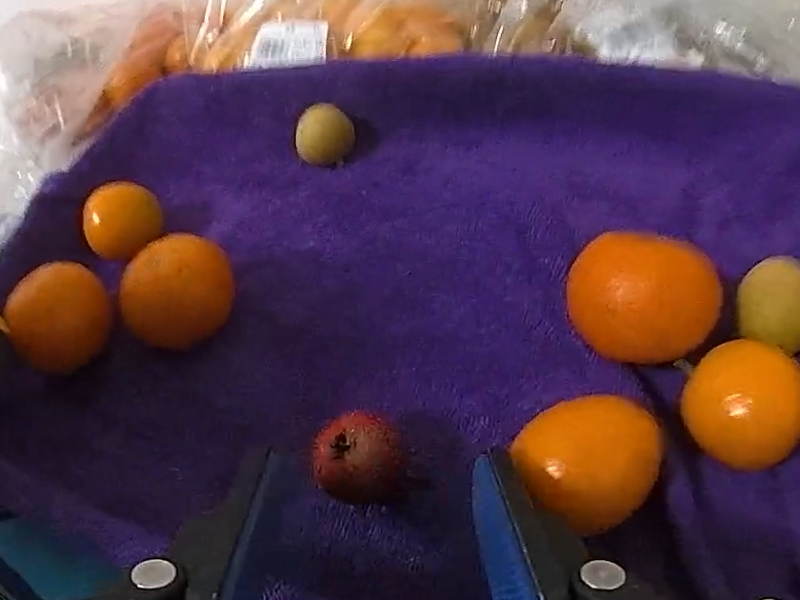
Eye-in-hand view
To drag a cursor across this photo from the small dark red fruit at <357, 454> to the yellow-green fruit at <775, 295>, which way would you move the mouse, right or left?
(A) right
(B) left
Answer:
(A) right
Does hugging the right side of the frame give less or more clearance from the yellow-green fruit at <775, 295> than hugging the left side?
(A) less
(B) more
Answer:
(A) less
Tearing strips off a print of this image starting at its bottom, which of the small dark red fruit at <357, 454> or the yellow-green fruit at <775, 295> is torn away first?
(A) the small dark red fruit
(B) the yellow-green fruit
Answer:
(A) the small dark red fruit
